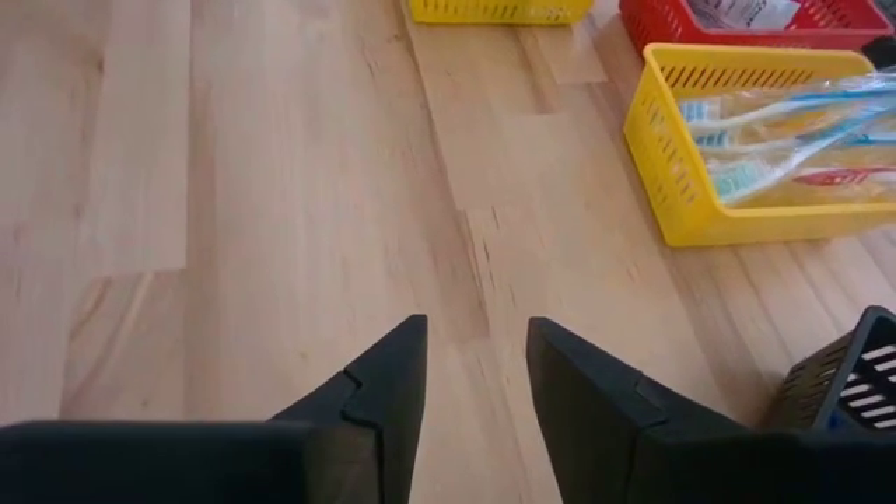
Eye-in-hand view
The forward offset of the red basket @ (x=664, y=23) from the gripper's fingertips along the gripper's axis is 242 millimetres.
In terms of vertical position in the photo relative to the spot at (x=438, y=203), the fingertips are further down.
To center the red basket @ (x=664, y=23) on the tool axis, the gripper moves 137 millimetres right and 94 millimetres up.
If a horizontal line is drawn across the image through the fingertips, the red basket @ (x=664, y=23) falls above it.
